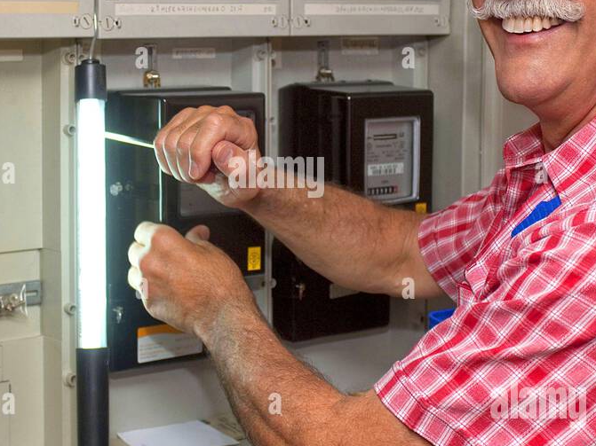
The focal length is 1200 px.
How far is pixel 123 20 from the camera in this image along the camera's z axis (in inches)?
87.1

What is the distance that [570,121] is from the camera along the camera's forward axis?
174cm

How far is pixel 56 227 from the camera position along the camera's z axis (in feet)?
7.59

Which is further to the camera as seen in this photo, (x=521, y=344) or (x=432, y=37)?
(x=432, y=37)

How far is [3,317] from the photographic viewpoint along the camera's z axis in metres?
2.34

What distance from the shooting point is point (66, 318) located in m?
2.33

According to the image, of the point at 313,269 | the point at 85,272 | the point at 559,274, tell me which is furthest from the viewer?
the point at 313,269

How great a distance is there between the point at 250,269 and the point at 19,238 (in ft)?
1.55

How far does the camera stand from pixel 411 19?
264 cm

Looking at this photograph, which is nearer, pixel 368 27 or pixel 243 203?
pixel 243 203

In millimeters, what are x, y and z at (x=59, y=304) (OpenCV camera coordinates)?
(-467, 160, 2331)

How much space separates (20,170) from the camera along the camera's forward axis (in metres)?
2.33

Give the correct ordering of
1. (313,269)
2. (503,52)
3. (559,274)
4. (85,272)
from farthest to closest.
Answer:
(313,269) > (85,272) > (503,52) > (559,274)

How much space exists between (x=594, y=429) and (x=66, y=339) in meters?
1.20

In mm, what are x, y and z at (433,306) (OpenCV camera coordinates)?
(327, 201, 2883)

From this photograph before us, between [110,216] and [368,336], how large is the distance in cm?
76

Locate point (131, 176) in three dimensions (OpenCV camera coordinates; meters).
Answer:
(-0.32, -0.09, 2.33)

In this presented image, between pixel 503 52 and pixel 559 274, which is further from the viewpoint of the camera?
pixel 503 52

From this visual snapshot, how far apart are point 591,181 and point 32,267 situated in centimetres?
120

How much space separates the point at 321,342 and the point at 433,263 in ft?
1.92

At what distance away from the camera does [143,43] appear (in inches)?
94.6

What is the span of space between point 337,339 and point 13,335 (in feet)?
2.50

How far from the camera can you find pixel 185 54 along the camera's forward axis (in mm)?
2486
